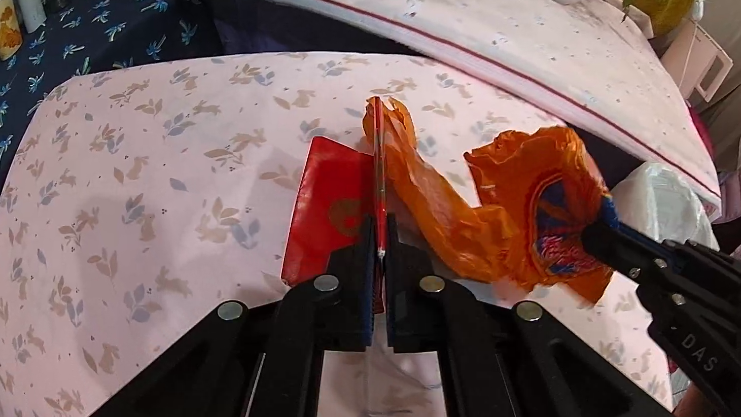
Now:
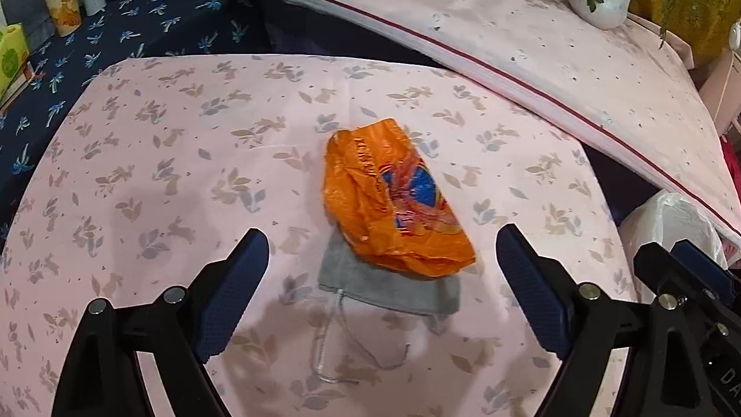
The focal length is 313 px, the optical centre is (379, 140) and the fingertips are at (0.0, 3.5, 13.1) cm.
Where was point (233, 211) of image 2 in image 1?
[226, 251]
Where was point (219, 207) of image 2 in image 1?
[209, 248]
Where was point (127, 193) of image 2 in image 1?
[97, 242]
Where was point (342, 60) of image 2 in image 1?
[313, 55]
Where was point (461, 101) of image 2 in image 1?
[447, 90]
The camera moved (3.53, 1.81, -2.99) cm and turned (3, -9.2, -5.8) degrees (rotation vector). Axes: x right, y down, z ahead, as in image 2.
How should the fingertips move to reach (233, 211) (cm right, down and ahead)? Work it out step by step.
Same point in image 1: (226, 251)
Lens distortion: too large to triangulate
Depth by eye ≈ 21.8 cm
Right of the camera ≈ -11.3 cm
Down from the camera ≈ 5.5 cm
From the fingertips = (right, down, depth) - fingertips = (-11.3, 5.5, 21.8) - (0.0, 3.5, 13.1) = (-11.3, 2.0, 8.7) cm
Between the fingers? no
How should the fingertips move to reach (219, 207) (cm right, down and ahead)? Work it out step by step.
Same point in image 1: (209, 248)
Lens distortion: too large to triangulate
Depth by eye ≈ 21.8 cm
Right of the camera ≈ -12.6 cm
Down from the camera ≈ 5.2 cm
From the fingertips = (right, down, depth) - fingertips = (-12.6, 5.2, 21.8) - (0.0, 3.5, 13.1) = (-12.6, 1.7, 8.7) cm
Between the fingers? no
